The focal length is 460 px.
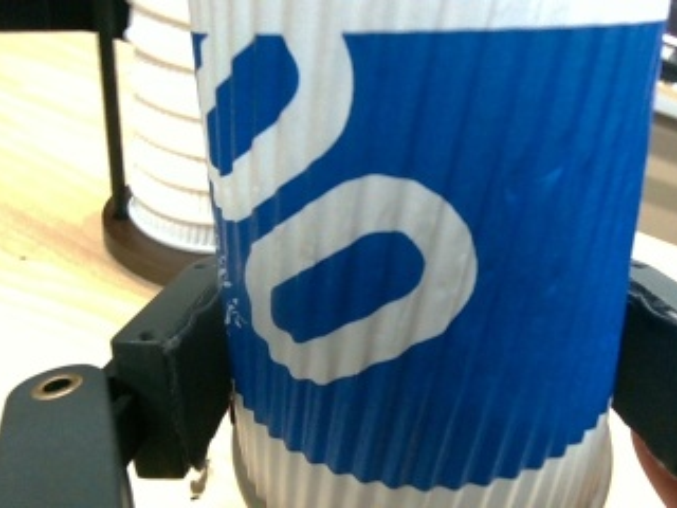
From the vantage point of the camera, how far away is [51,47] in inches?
18.68

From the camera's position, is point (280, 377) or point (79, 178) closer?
point (280, 377)

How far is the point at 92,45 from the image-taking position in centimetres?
51.6

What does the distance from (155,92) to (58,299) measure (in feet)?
0.306

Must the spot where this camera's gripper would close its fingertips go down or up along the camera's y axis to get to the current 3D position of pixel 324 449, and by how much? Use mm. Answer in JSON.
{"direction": "down", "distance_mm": 18}

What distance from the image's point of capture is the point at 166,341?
6.6 centimetres

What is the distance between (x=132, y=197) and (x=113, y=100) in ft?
0.150

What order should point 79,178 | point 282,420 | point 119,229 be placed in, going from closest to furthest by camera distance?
point 282,420, point 119,229, point 79,178

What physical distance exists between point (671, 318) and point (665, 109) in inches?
58.46

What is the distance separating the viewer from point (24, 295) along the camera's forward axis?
0.639 feet

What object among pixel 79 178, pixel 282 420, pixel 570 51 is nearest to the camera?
pixel 570 51

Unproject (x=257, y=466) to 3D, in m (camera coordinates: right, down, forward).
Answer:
(-0.012, 0.032, 0.071)

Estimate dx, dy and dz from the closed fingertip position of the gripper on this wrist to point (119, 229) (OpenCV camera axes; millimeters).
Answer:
(-121, -18, 115)

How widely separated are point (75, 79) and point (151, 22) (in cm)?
29.3

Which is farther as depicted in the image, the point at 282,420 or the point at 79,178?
the point at 79,178

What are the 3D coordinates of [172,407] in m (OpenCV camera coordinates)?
(-0.024, 0.022, 0.068)

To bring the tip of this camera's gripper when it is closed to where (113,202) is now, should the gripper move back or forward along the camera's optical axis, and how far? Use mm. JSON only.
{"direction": "forward", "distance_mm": 121}

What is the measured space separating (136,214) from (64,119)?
0.170 m

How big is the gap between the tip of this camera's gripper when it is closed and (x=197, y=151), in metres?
0.124

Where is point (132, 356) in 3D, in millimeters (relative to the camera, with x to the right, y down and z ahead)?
(-29, 14, 66)

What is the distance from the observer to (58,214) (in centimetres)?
24.6

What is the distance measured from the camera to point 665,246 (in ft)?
1.345

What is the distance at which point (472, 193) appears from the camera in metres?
0.045

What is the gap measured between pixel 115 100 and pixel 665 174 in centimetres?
152.8

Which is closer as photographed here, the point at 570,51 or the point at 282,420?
the point at 570,51

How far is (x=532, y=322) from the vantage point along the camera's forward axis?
0.050 m

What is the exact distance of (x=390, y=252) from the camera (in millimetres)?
48
